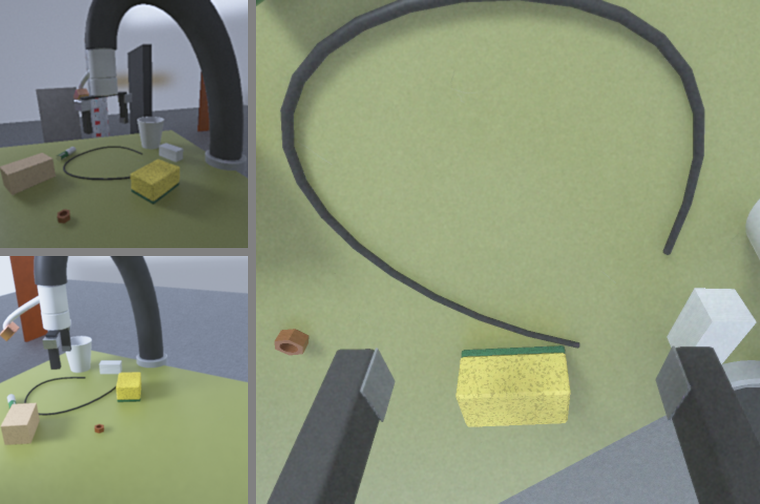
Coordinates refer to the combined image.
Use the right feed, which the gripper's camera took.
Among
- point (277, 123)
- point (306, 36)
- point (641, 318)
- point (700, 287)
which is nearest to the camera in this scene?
point (306, 36)

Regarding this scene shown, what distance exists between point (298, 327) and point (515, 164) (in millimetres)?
213

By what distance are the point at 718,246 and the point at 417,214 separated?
18.3 centimetres

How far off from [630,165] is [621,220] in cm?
3.5

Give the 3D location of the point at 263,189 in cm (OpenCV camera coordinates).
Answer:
(-12.7, -3.3, 18.4)

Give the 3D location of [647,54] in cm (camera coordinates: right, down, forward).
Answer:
(5.8, -8.1, 13.8)

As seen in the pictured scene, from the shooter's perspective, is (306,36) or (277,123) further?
(277,123)

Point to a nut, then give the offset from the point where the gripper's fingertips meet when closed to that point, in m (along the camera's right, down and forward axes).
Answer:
(293, 338), offset (-0.165, 0.025, 0.140)

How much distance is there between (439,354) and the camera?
28.7 centimetres

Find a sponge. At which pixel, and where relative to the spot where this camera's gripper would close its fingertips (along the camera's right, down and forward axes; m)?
(513, 386), offset (-0.001, 0.061, 0.134)

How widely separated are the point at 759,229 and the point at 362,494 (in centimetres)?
67.4

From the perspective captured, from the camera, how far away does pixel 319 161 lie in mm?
172

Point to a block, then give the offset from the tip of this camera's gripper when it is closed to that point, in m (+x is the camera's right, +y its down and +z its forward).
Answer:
[712, 321], offset (0.123, 0.005, 0.090)

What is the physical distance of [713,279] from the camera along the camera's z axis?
225mm

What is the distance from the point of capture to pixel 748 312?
0.215 meters

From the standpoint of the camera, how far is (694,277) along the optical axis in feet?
0.734

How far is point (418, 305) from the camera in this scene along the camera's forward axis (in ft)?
0.804

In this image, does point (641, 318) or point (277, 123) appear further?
point (641, 318)

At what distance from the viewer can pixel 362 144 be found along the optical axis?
0.545 feet

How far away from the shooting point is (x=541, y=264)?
218 millimetres
